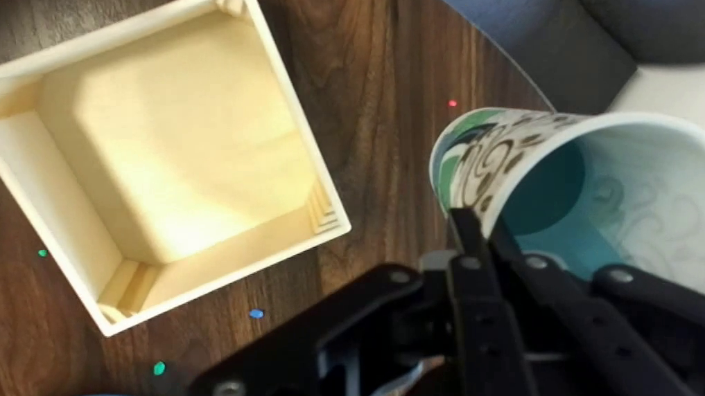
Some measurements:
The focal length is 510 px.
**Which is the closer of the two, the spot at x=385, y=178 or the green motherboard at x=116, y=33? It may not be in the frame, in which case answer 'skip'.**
skip

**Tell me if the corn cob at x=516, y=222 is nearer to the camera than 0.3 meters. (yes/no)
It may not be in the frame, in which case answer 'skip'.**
skip

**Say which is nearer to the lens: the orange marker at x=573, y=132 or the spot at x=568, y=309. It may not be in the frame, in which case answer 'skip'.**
skip

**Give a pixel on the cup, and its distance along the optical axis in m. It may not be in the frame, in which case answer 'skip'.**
x=505, y=154, 0.164 meters

